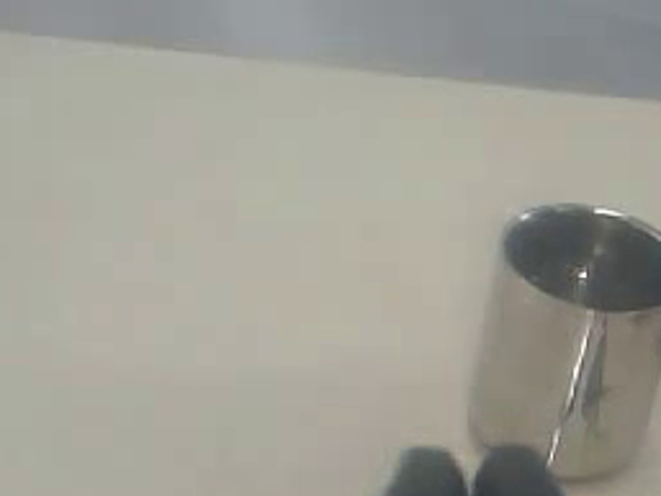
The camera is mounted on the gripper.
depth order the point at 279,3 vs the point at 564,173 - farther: The point at 279,3
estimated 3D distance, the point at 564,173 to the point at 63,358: 288 millimetres
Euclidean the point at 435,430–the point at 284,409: 58 millimetres
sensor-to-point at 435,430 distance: 479 millimetres
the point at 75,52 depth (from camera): 724 millimetres
